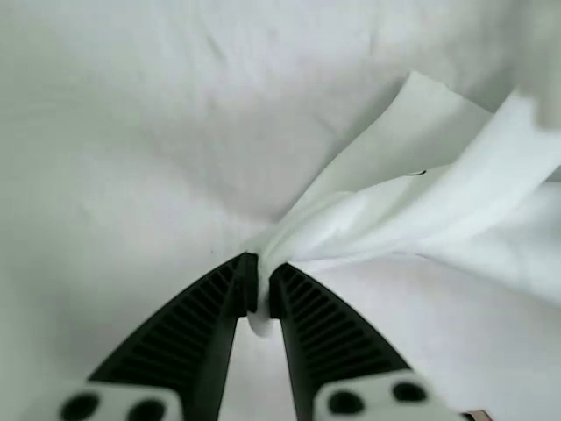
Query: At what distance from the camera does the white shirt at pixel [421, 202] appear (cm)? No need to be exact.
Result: 16 centimeters
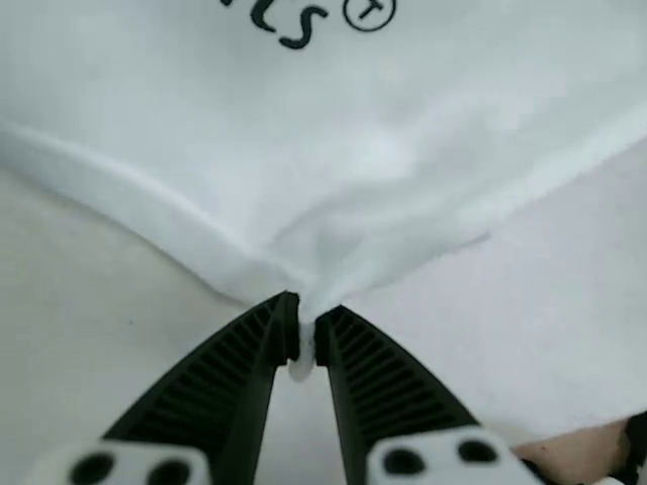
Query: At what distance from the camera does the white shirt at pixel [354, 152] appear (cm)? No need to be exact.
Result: 15 centimeters
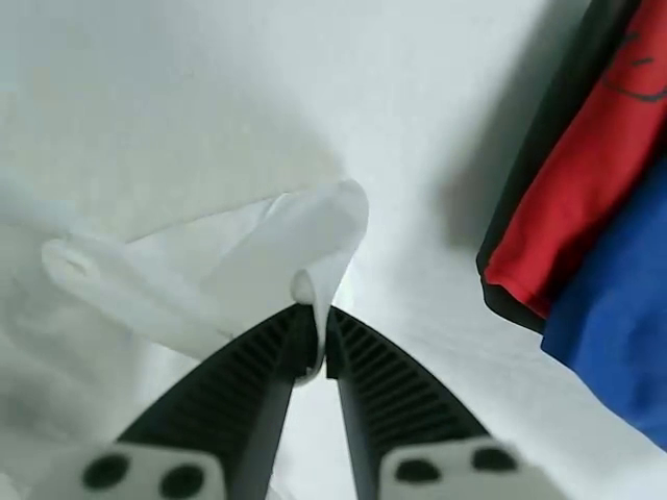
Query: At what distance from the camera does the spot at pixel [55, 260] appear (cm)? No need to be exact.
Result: 22 centimeters
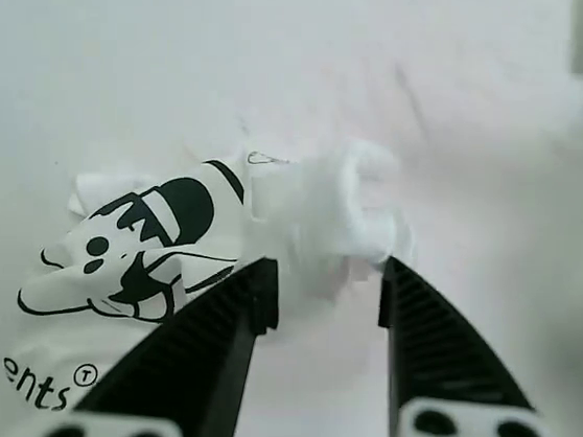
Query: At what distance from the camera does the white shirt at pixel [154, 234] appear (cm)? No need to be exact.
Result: 26 centimeters
